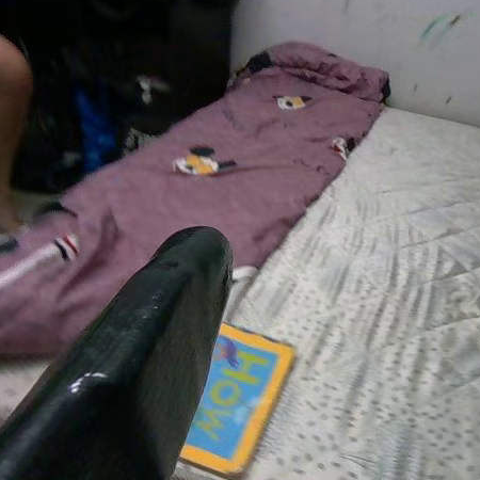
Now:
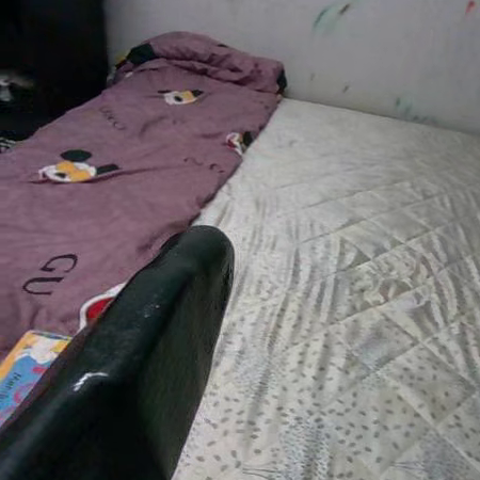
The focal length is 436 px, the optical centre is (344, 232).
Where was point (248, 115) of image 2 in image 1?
[352, 122]
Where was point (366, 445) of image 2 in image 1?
[458, 452]
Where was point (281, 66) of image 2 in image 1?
[386, 76]
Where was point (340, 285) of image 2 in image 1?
[437, 293]
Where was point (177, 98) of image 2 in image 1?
[288, 103]
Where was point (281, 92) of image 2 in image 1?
[384, 101]
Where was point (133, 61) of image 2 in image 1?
[252, 68]
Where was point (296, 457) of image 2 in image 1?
[389, 450]
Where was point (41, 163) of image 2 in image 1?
[173, 156]
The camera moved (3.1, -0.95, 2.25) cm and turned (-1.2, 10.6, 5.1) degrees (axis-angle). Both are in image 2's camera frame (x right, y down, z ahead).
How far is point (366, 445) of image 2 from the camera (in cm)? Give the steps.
Same point in image 1: (458, 452)
Lens distortion: small
Corrected for the turn = (458, 452) rotated by (1.2, -10.6, -5.1) degrees = (392, 427)
Disparity in x = 392 − 366 = 26 px
Pixels from centre = 392 − 344 = 48 px
Depth = (focal length × move right − pixels from centre × move ahead) ÷ disparity = (436 × 3.1 − 48 × 2.25) ÷ 26 = (1351.6 − 108) ÷ 26 = 1243.6 ÷ 26 = 47.8 cm
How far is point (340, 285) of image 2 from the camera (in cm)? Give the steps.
Same point in image 1: (437, 293)
Lens distortion: small
Corrected for the turn = (437, 293) rotated by (1.2, -10.6, -5.1) degrees = (359, 278)
Disparity in x = 359 − 340 = 19 px
Pixels from centre = 359 − 344 = 15 px
Depth = (focal length × move right − pixels from centre × move ahead) ÷ disparity = (436 × 3.1 − 15 × 2.25) ÷ 19 = (1351.6 − 33.75) ÷ 19 = 1317.85 ÷ 19 = 69.4 cm
